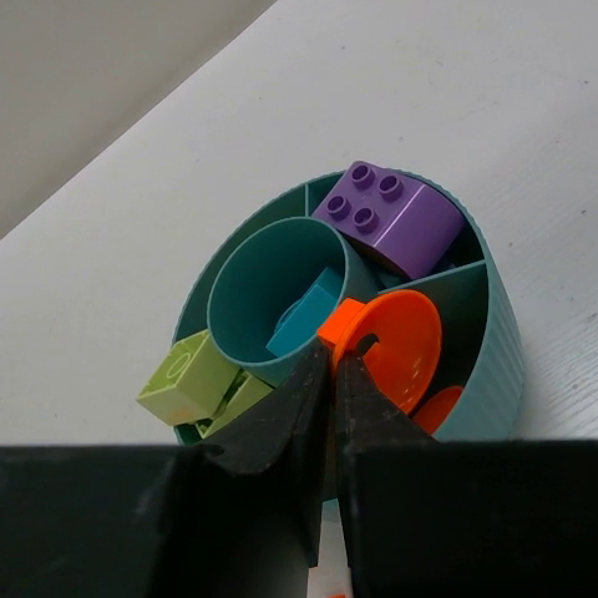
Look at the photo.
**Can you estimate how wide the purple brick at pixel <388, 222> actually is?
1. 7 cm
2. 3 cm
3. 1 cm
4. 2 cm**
2.

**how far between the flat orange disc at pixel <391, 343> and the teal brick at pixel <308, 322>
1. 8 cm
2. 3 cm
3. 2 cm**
2.

